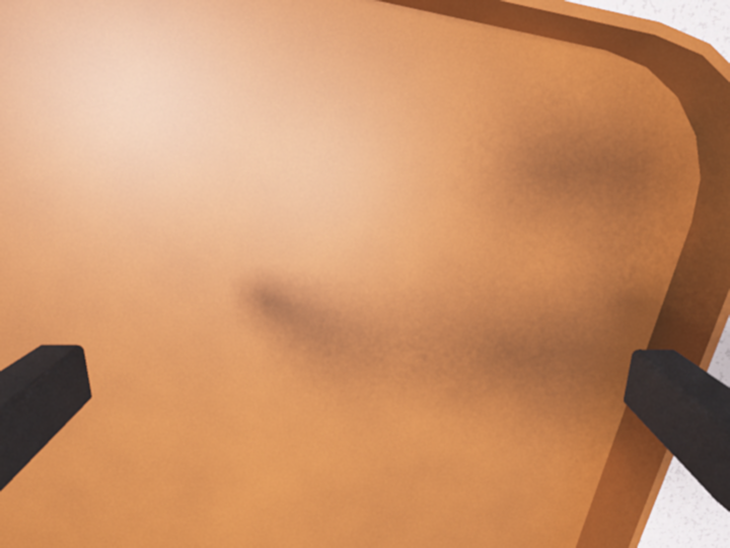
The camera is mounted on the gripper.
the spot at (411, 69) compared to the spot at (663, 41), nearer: spot at (663, 41)
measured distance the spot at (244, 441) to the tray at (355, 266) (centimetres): 8
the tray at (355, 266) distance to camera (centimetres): 17
